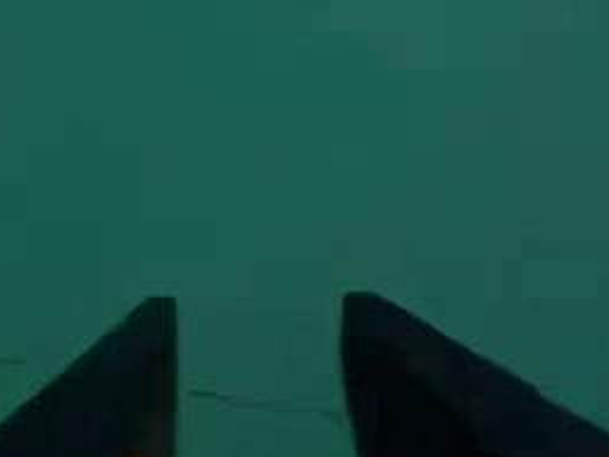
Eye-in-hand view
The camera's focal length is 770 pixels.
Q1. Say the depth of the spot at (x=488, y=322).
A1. about 20.3 cm

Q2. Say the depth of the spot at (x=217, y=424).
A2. about 19.9 cm

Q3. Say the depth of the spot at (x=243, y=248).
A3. about 21.7 cm

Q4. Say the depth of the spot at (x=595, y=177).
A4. about 21.5 cm

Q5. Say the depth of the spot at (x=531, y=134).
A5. about 22.2 cm

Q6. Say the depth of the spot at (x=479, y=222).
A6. about 21.4 cm

